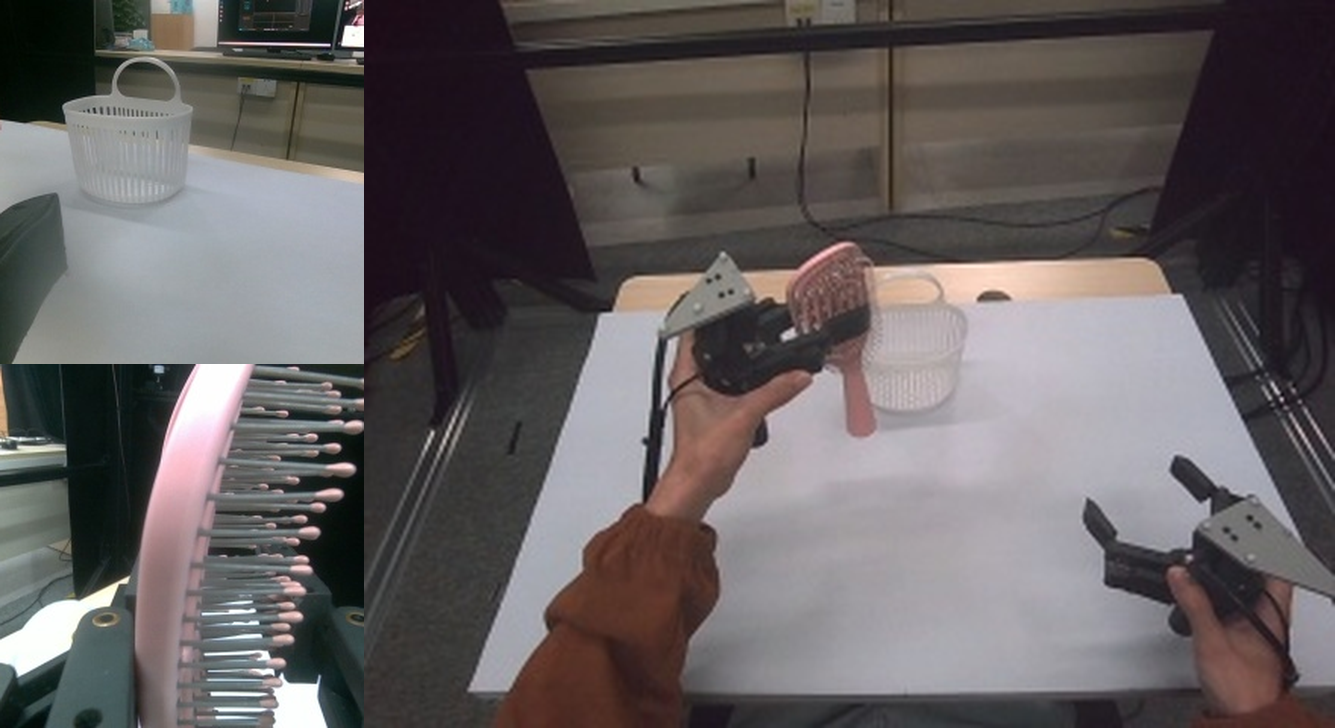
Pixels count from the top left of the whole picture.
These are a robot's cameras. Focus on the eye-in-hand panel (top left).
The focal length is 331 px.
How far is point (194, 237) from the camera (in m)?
0.29
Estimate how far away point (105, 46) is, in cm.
207.6
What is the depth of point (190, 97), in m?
1.62
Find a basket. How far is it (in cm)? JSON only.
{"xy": [128, 152], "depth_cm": 31.5}
